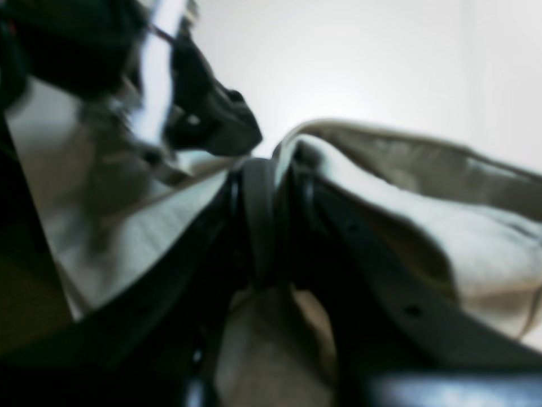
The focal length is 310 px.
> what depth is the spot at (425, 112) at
26.5 centimetres
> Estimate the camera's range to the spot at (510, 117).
28.2 centimetres
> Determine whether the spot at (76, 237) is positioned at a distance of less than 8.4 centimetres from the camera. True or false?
false
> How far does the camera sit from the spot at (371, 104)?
25.8 centimetres
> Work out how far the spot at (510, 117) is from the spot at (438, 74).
8.0 centimetres
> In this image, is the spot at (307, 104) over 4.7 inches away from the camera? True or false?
true
